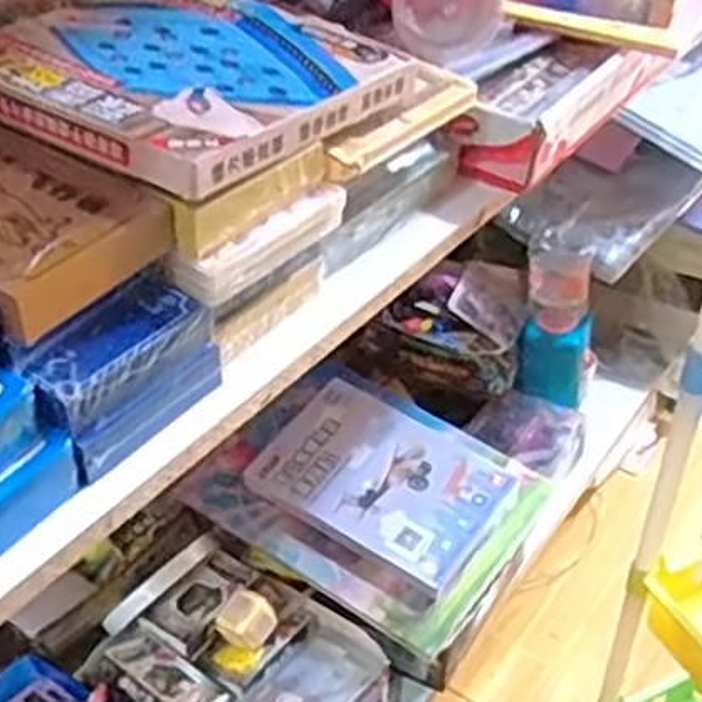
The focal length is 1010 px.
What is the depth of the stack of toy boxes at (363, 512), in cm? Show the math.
Edge pixels: (253, 420), (494, 578)
Actual size ≈ 27.9 cm
Apparent size = √((494 - 253)² + (578 - 420)²) = 288 px
Depth = focal length × actual size / apparent size = 1010 × 27.9 / 288 = 97.8 cm
